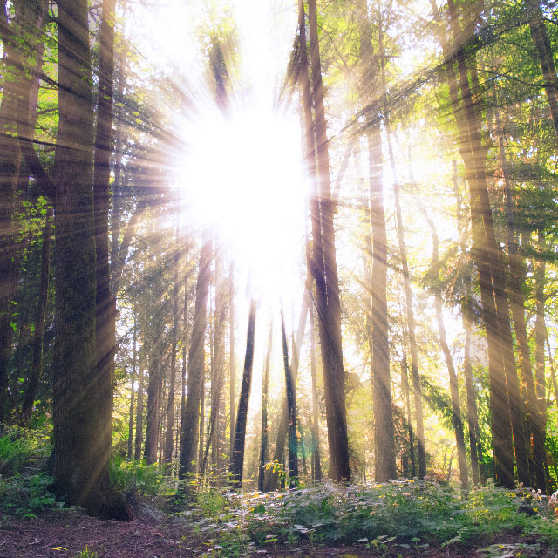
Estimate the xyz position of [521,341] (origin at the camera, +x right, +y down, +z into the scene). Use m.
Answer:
(7.28, 1.87, 11.92)

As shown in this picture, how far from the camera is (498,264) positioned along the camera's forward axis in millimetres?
8836

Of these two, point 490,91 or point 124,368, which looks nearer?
point 490,91

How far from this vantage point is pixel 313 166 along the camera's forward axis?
9125 mm

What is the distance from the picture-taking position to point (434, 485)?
5.32 m

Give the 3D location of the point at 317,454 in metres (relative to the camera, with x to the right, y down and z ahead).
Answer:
(2.10, 9.52, 21.56)

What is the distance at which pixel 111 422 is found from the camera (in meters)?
6.06

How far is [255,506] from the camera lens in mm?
5031

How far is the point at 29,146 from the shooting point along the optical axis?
20.8 ft

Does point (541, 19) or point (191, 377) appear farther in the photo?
point (191, 377)

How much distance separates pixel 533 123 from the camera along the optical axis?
11.4 m

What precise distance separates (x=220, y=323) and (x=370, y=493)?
12762 millimetres

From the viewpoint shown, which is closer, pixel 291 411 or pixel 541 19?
pixel 541 19

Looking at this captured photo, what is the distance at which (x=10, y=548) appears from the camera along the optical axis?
4.00 metres

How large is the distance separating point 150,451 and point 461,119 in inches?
664

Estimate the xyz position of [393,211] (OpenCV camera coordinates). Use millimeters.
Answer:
(5224, -3079, 18125)

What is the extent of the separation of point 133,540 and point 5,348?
18.1 ft

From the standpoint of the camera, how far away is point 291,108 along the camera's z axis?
1262cm

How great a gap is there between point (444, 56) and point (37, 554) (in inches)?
467

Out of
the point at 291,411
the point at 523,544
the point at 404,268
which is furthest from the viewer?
the point at 404,268

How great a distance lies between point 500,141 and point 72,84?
38.9ft

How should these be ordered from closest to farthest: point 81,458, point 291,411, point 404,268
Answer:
point 81,458 → point 291,411 → point 404,268

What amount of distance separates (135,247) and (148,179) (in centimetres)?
294
